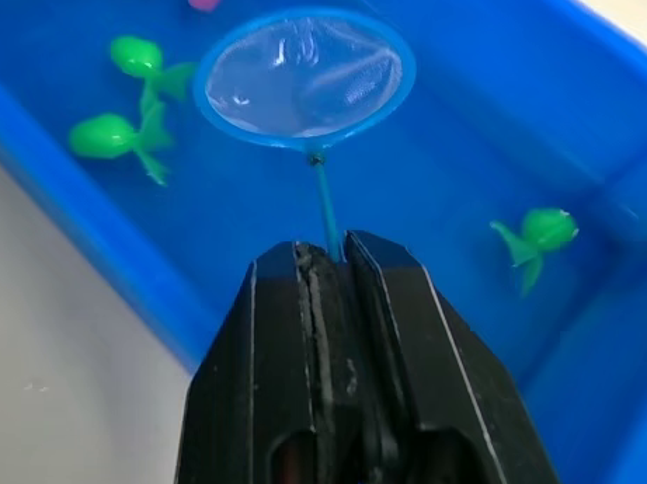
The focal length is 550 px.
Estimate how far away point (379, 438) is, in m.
0.060
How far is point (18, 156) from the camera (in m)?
0.143
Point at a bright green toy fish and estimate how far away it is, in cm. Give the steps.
Pixel: (548, 229)
Endpoints: (511, 256), (575, 227)
Span in the image = √((575 − 511)² + (256 − 227)²) = 70 px
Physical span ≈ 2.9 cm
Depth = focal length × physical span ÷ span in the image = 550 × 2.9 ÷ 70 = 22.8 cm
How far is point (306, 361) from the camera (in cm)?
6.1
